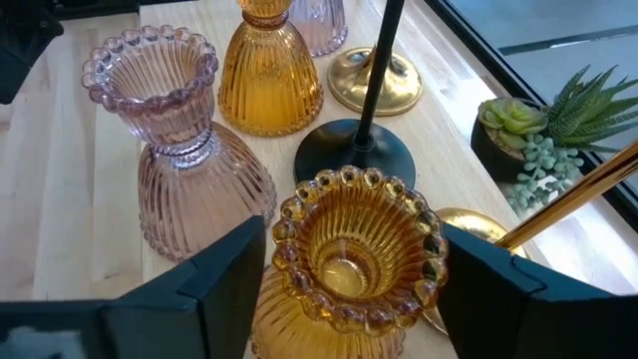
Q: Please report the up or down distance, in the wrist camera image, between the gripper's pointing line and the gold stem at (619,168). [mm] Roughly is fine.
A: up: 29
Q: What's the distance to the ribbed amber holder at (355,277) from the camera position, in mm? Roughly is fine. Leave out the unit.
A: 88
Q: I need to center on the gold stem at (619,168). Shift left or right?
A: right
